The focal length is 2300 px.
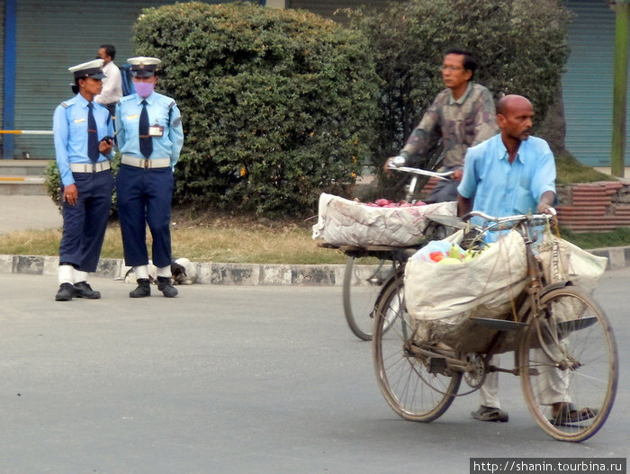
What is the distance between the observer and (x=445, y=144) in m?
14.7

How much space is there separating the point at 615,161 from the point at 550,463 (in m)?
19.1

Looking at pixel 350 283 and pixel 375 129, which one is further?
pixel 375 129

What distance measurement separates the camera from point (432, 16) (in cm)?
2541

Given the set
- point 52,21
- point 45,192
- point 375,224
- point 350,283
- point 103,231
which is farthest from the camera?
point 52,21

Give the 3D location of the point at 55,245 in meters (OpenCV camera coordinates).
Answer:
(-2.60, 0.09, 22.97)

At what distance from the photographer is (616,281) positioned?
21.4m

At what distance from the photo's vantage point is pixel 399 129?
27266 mm

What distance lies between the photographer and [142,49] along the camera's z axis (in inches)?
963

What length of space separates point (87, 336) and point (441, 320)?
19.5ft

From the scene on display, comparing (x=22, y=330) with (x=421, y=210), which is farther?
(x=22, y=330)

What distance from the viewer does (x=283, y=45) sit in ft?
79.9

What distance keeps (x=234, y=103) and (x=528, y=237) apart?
47.9ft

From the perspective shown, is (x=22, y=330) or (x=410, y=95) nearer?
(x=22, y=330)

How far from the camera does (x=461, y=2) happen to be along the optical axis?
2537cm

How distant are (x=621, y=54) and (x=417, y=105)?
10.3 ft

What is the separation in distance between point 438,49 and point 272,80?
94.0 inches

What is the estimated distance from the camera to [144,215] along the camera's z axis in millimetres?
19047

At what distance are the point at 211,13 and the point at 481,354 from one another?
47.8 ft

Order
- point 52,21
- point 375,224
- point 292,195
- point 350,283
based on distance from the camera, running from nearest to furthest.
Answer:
point 375,224, point 350,283, point 292,195, point 52,21

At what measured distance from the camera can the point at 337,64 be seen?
2456 cm

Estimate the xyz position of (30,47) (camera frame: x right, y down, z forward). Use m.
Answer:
(-5.26, -3.50, 42.41)

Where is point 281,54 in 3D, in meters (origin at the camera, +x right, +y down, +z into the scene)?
(-0.36, -1.93, 24.33)
